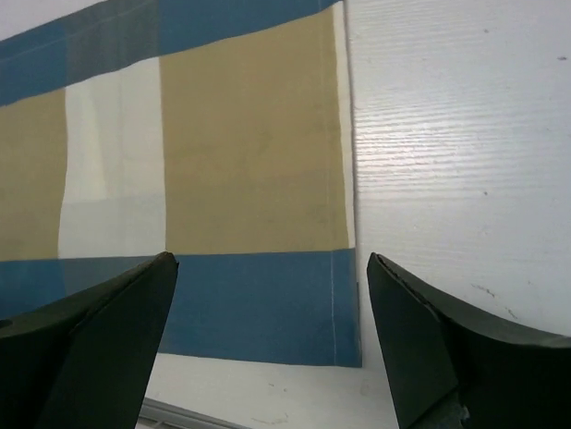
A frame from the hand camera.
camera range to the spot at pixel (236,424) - 31.9 cm
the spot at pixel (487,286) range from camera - 24.5 cm
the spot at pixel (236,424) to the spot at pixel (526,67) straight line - 36.1 cm
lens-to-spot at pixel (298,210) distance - 29.8 cm
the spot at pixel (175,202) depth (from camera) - 34.5 cm
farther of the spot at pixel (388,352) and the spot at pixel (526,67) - The spot at pixel (526,67)
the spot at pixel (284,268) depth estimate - 30.1 cm
